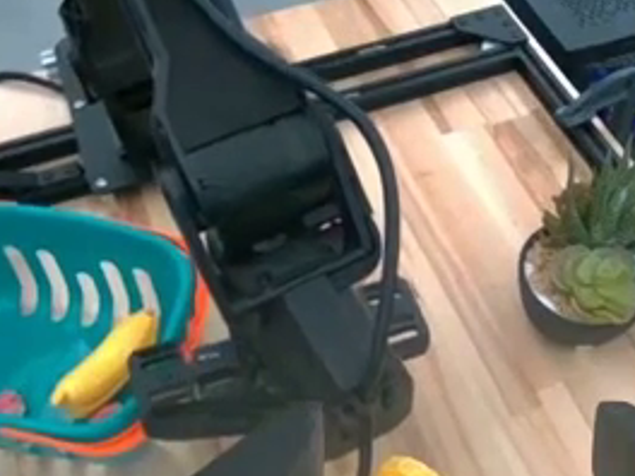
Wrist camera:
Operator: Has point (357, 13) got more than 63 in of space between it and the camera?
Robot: no
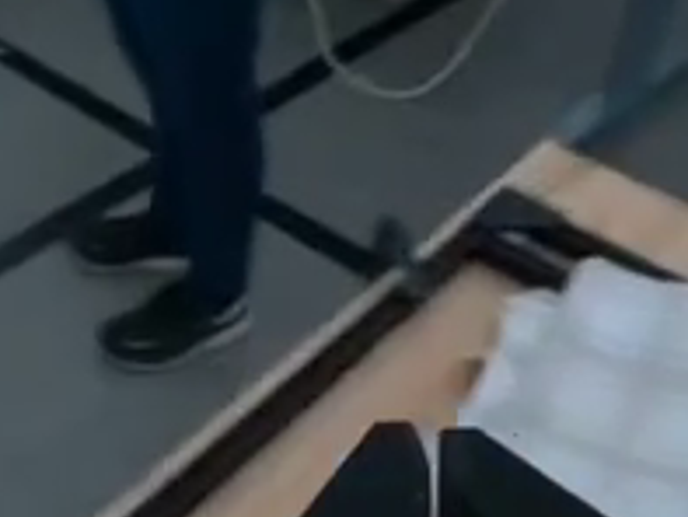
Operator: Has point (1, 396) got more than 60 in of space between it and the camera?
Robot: yes
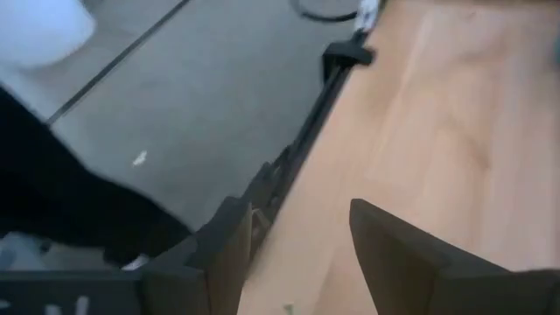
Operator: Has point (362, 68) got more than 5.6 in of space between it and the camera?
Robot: yes
